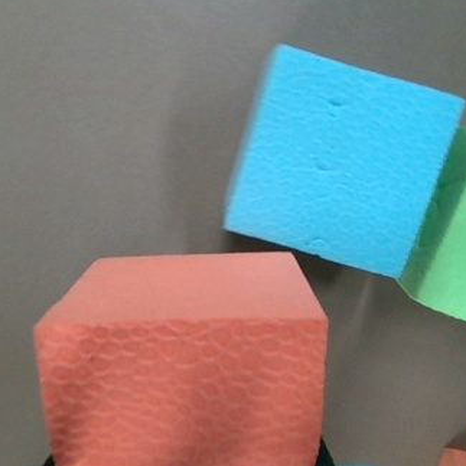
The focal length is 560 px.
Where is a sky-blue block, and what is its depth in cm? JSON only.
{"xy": [346, 144], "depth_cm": 17.0}
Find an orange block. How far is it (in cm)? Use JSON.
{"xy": [182, 362], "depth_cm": 11.7}
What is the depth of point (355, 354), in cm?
25.2
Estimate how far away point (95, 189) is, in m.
0.236
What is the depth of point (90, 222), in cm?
23.9
